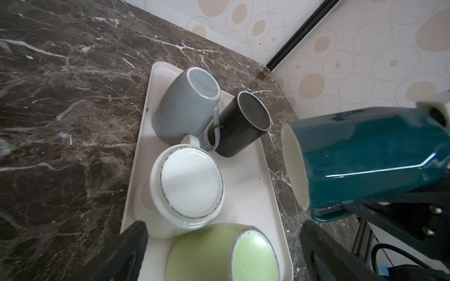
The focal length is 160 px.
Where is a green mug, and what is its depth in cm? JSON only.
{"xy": [224, 252], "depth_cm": 12.9}
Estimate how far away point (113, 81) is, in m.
0.251
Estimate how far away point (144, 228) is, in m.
0.093
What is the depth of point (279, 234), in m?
0.303
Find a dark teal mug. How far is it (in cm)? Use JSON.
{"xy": [360, 155], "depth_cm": 12.0}
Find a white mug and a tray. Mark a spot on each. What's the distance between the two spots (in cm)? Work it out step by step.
White mug: at (178, 196), depth ≈ 14.3 cm
Tray: at (250, 207), depth ≈ 29.5 cm
Offset across the image ≈ 11.5 cm
Depth offset = 29.5 − 14.3 = 15.2 cm
Total distance = √(offset across the image² + depth offset²) = √(11.5² + 15.2²) = 19.1 cm
